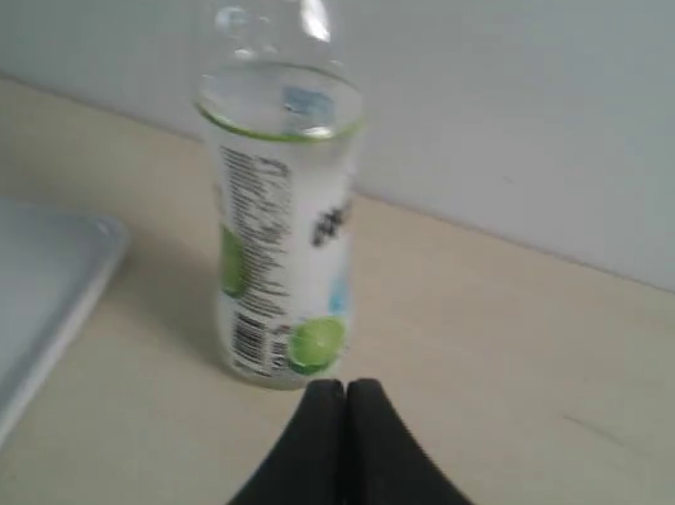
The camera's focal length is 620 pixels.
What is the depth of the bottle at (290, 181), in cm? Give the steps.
Physical size ~ 5.6 cm
Edge pixels: (217, 181), (352, 181)
Apparent size = 352 - 217 = 135 px
Depth = focal length * physical size / apparent size = 620 * 5.6 / 135 = 25.7 cm
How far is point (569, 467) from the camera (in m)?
0.31
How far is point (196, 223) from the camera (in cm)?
43.1
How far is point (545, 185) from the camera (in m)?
0.42
